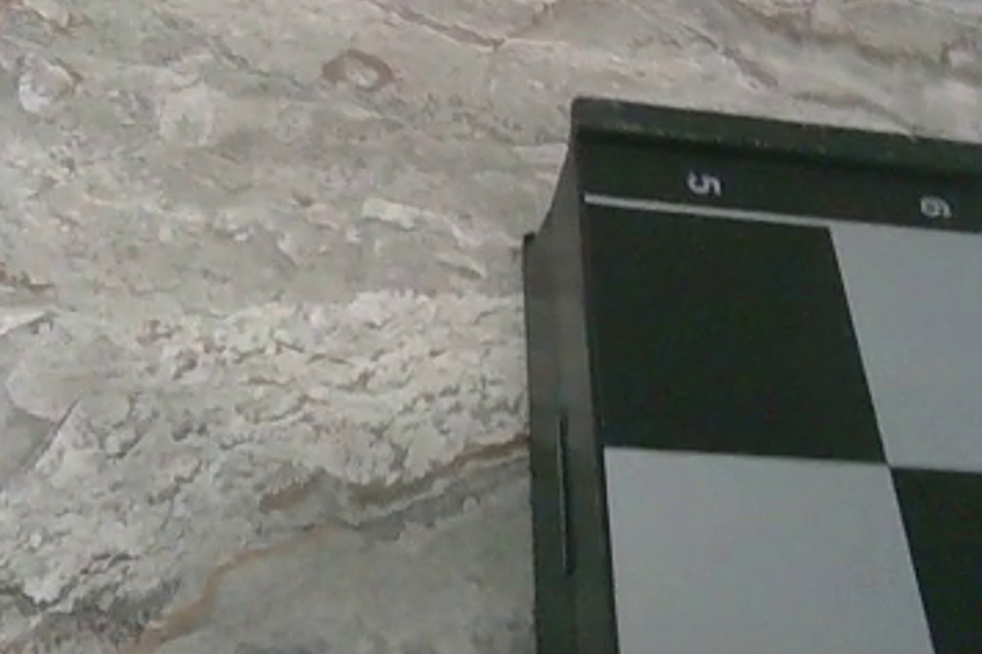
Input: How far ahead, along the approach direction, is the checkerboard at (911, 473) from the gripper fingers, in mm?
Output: ~44 mm.
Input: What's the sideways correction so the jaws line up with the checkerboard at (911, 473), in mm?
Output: Right by 59 mm.
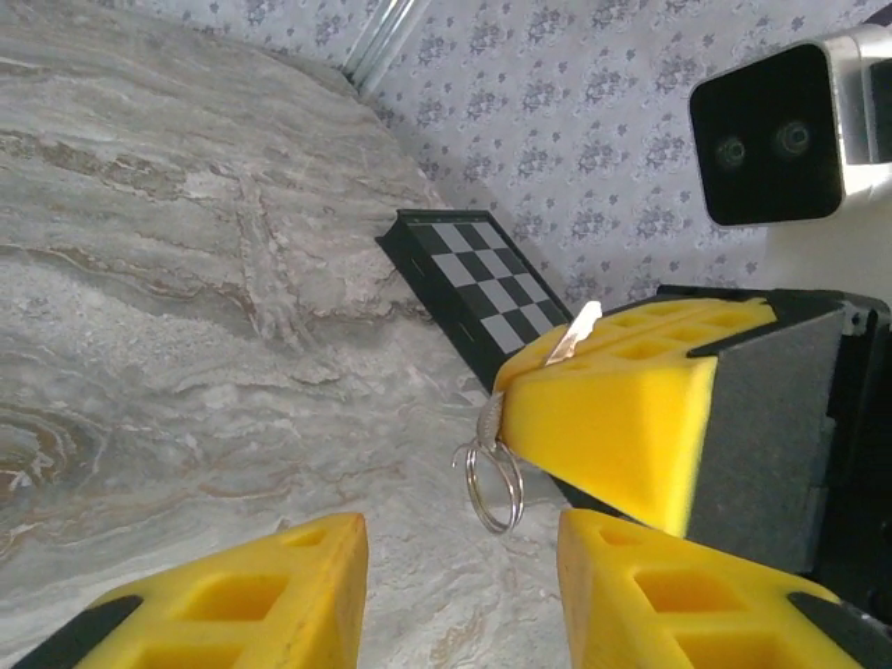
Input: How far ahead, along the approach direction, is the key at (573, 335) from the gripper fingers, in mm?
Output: ~39 mm.
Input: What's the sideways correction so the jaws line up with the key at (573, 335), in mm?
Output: Right by 25 mm.
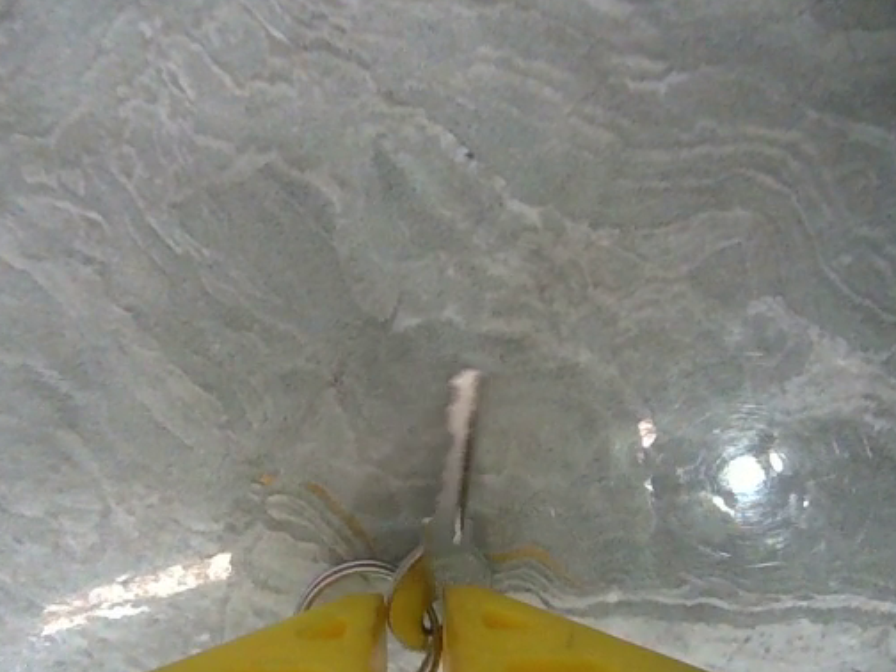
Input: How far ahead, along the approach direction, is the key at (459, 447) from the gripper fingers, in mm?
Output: ~12 mm.
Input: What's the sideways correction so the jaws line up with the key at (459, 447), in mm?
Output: Right by 6 mm.
